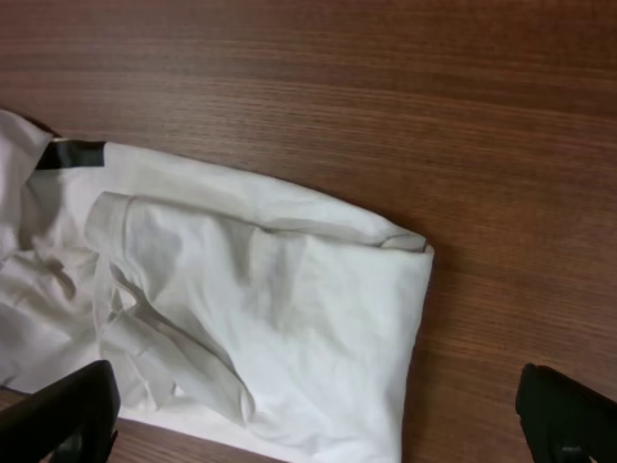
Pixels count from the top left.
1. Does the surface at (260, 193) appear closer to the camera than the surface at (393, 264) in this picture?
(A) Yes
(B) No
B
2. What is the depth value of the surface at (563, 21)?
(A) 22 centimeters
(B) 14 centimeters
(C) 35 centimeters
A
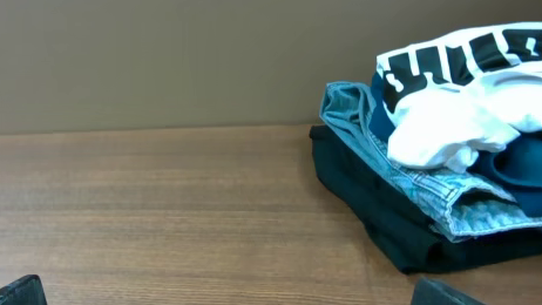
3. Does the surface at (385, 273) appear closer to the camera than the surface at (189, 120) in this picture?
(A) Yes
(B) No
A
4. What is the depth value of the surface at (149, 229)?
(A) 22 centimeters
(B) 40 centimeters
B
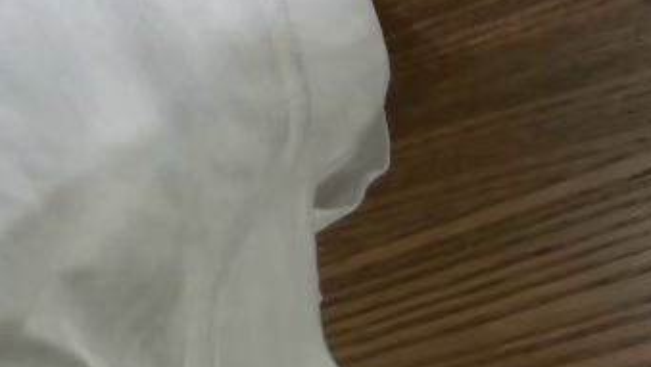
5. What is the depth value of the surface at (479, 70)?
(A) 2 centimeters
(B) 8 centimeters
(C) 4 centimeters
(D) 16 centimeters
D
